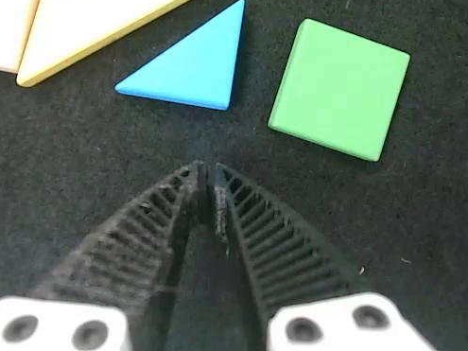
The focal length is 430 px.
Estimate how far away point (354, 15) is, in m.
0.141
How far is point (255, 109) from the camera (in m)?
0.136
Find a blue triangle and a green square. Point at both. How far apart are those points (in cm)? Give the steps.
Blue triangle: pixel (192, 66), depth ≈ 12.8 cm
Green square: pixel (340, 86), depth ≈ 13.0 cm
Offset in the image plane ≈ 4.5 cm
Depth offset = 13.0 - 12.8 = 0.2 cm
Straight-line distance = √(offset in the image plane² + depth offset²) = √(4.5² + 0.2²) = 4.5 cm
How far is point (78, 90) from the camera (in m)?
0.131
